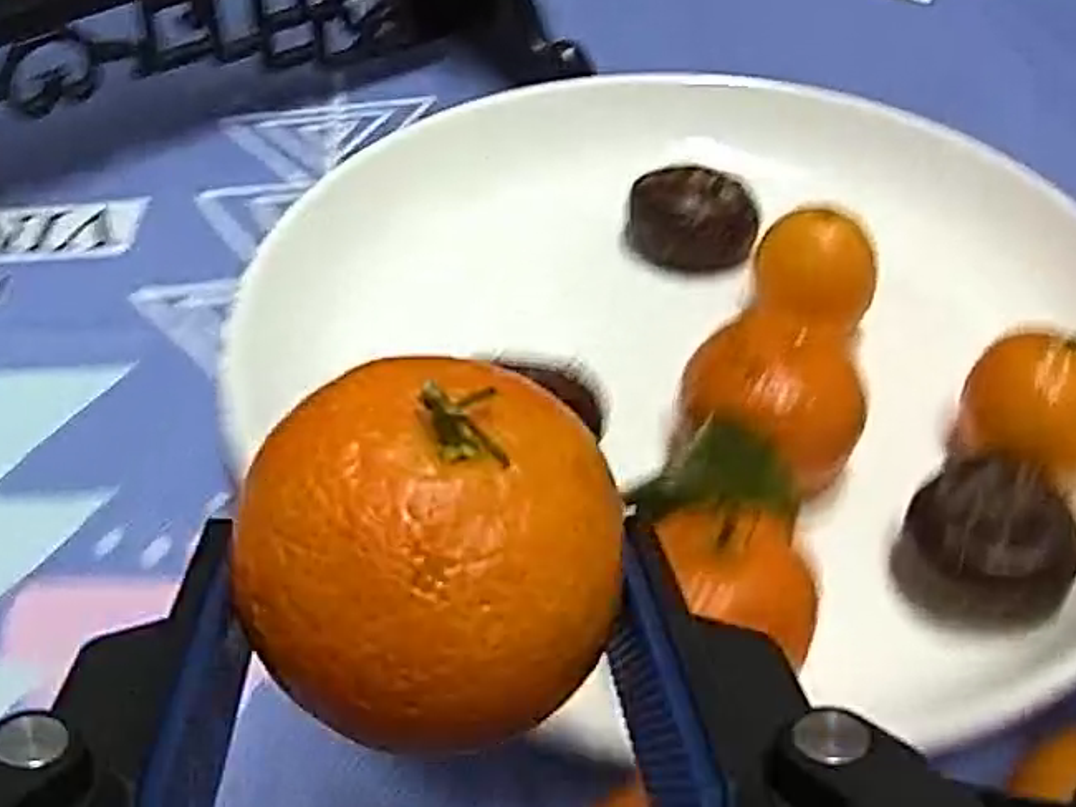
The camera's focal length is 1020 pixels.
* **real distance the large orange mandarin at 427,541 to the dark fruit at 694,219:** 21.9 cm
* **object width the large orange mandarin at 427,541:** 4.1 cm
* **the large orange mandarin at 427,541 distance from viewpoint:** 9.5 cm
